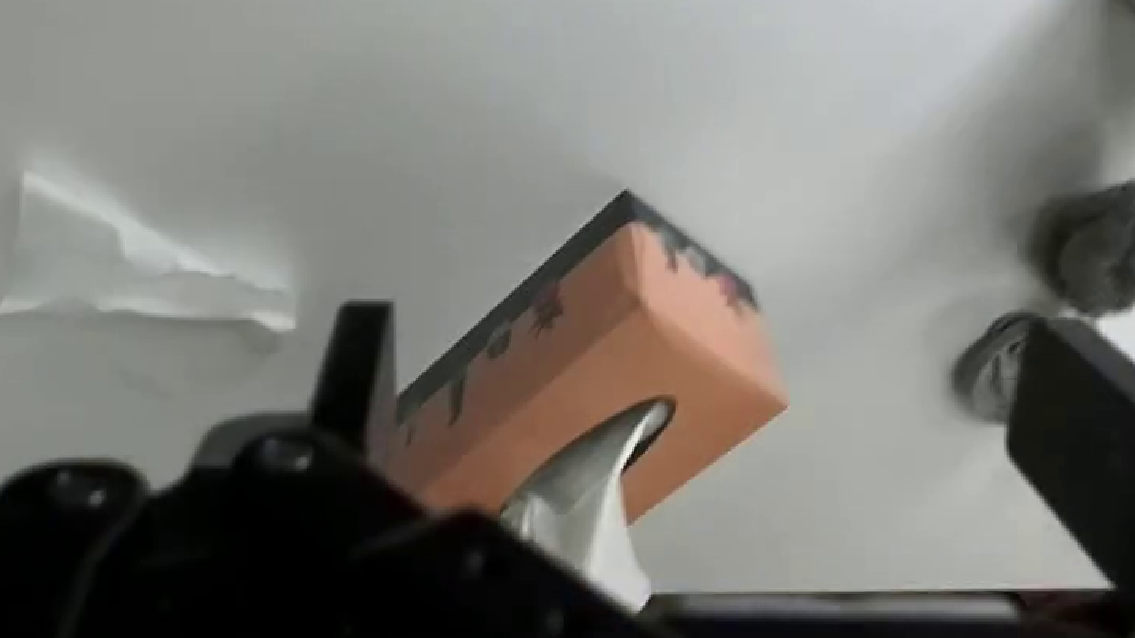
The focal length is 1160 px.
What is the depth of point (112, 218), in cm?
73.9
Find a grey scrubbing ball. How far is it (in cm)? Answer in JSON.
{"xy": [1107, 241], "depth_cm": 71.0}
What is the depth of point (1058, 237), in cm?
75.8
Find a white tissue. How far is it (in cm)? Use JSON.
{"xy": [98, 265], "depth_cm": 74.6}
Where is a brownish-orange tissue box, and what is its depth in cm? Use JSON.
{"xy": [623, 328], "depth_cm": 63.1}
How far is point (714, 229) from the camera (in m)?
0.755
